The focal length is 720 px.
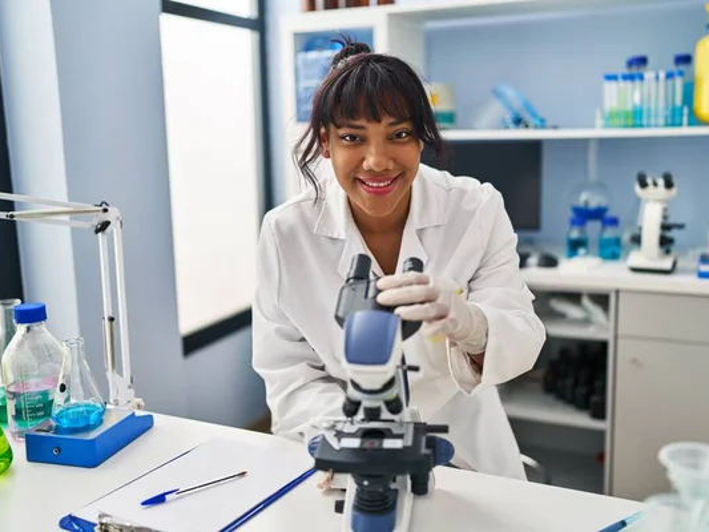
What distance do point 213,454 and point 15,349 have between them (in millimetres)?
416

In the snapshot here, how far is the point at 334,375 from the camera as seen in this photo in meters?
1.42

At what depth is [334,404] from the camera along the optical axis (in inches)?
51.4

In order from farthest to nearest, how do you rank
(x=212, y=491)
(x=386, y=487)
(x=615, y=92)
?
(x=615, y=92) > (x=212, y=491) > (x=386, y=487)

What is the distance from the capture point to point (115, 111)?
2.19m

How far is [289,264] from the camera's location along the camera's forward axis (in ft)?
4.75

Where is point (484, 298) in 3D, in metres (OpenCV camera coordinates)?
(0.24, 0.06, 1.34)

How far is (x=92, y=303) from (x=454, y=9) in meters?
1.66

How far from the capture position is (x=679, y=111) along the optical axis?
250 centimetres

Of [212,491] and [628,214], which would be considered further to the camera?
[628,214]

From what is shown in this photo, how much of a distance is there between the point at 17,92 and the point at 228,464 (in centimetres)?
139

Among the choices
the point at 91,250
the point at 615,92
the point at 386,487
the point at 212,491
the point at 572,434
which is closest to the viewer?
the point at 386,487

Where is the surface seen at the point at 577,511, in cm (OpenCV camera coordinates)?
(32, 36, 104)

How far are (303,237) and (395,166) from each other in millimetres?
278

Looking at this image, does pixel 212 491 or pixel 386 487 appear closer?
pixel 386 487

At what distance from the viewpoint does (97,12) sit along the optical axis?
211cm

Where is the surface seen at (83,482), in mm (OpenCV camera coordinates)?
(-441, 351, 1168)

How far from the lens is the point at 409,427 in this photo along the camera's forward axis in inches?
36.4

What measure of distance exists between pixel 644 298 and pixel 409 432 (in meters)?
1.72

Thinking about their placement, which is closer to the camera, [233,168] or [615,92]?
[615,92]

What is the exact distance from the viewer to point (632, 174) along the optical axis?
110 inches

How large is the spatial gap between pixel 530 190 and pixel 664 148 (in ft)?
1.70

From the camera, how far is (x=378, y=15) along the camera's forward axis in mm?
2678
